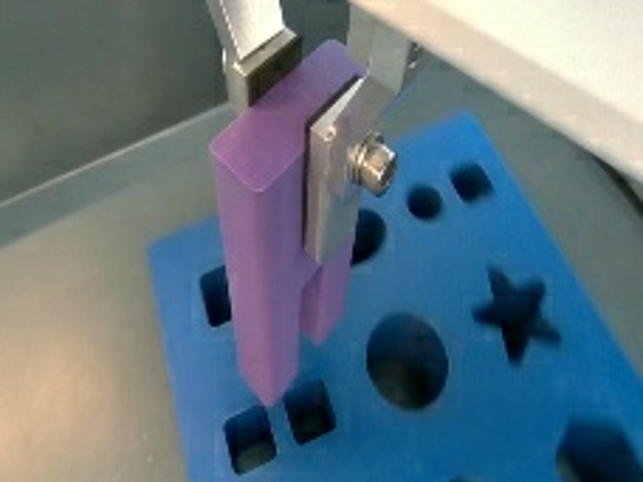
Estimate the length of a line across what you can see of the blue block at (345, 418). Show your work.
True size ≈ 23.0 cm
Opposite edges: (185, 448), (629, 367)
Size in pixels = √((629 - 185)² + (448 - 367)²) = 451 px
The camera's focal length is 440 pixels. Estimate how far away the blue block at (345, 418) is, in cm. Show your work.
Distance = focal length × true size / size in pixels = 440 × 23.0 / 451 = 22.4 cm
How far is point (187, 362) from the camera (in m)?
0.241
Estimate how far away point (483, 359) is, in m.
0.231
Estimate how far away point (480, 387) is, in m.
0.226
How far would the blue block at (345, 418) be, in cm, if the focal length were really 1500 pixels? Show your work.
Distance = focal length × true size / size in pixels = 1500 × 23.0 / 451 = 76.5 cm
